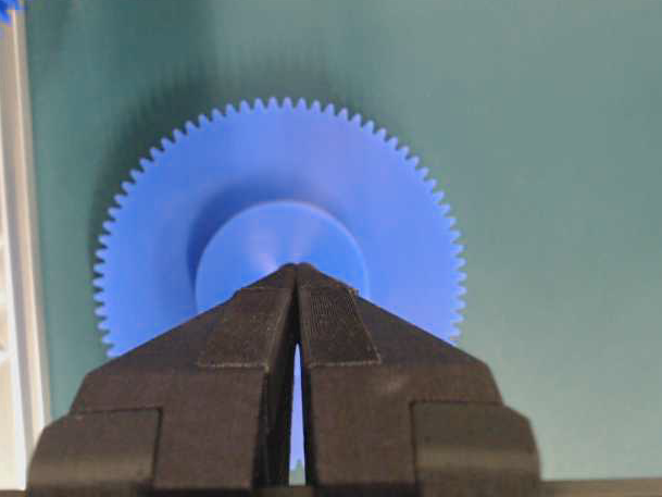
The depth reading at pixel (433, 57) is 257 mm.
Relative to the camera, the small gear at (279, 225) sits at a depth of 234 mm.
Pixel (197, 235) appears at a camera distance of 239 mm.
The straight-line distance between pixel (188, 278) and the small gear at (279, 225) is 37 mm.
